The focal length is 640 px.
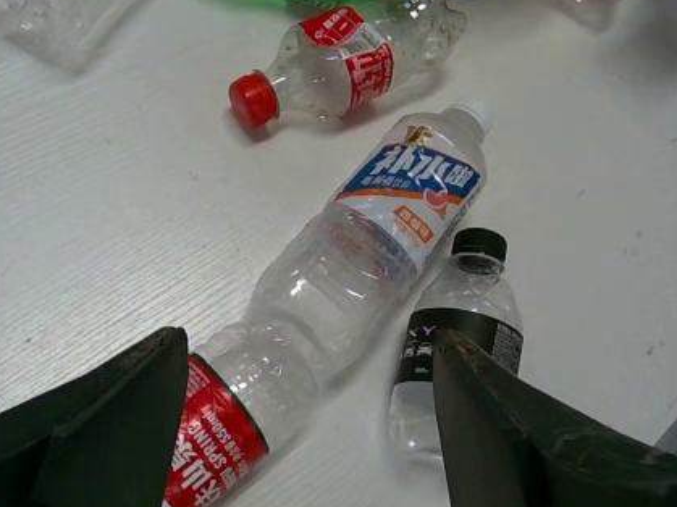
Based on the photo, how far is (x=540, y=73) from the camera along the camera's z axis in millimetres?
493

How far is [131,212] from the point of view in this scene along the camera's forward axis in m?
0.36

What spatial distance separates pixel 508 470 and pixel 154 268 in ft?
0.97

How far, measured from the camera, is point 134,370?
0.365 feet

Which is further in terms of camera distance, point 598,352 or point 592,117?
point 592,117

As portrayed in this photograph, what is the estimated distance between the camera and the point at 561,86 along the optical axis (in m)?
0.49

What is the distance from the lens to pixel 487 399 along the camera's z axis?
98mm

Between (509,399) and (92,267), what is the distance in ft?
0.96

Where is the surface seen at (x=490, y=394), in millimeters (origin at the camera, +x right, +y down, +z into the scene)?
(24, 22, 100)

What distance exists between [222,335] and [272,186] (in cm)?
11.9

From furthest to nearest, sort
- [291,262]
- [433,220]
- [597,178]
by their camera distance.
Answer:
[597,178] → [433,220] → [291,262]

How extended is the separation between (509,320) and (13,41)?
33.0 cm

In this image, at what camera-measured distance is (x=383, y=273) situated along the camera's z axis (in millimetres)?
328

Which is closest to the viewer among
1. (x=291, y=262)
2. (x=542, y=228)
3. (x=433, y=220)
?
(x=291, y=262)

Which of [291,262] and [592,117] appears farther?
[592,117]

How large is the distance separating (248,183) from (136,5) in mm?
140

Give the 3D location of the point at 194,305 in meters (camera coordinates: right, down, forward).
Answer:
(-0.080, 0.029, 0.351)

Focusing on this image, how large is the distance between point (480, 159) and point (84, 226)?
225 mm

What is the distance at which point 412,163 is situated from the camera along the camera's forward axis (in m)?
0.35

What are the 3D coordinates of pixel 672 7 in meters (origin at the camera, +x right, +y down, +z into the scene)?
(0.297, -0.219, 0.569)

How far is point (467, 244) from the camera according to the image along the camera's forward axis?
0.37m

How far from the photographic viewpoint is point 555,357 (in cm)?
40.6

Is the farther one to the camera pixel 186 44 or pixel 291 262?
pixel 186 44
